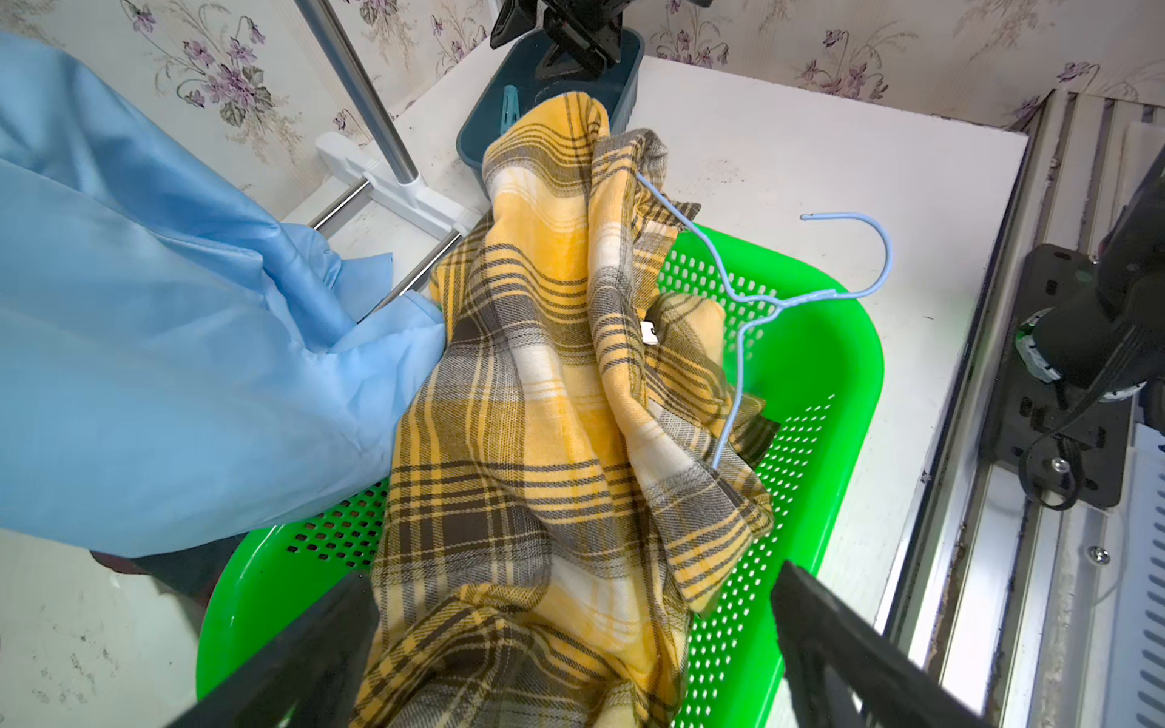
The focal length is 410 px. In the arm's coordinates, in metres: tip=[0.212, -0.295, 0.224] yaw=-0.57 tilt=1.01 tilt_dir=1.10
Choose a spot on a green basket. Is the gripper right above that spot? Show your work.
Green basket: at (815, 355)
Where the gripper would land: (614, 602)
Offset right in the image ≈ 0.132 m
Offset up in the image ≈ 0.129 m
Image right, in the arm's axes = (cos(yaw), sin(yaw)) = (cos(-0.57), sin(-0.57)) = (0.842, -0.540)
Image up, in the arm's axes = (-sin(yaw), cos(yaw)) = (0.540, 0.842)
Move = offset right · image right + offset up · image up = 0.132 · (0.842, -0.540) + 0.129 · (0.540, 0.842) = (0.181, 0.037) m
Target = tip + move = (0.212, -0.295) + (0.181, 0.037) = (0.393, -0.258) m
Distance to move = √(0.181² + 0.037²) = 0.185 m
Lined up (within 0.02 m)? 0.185 ≥ 0.02, so no
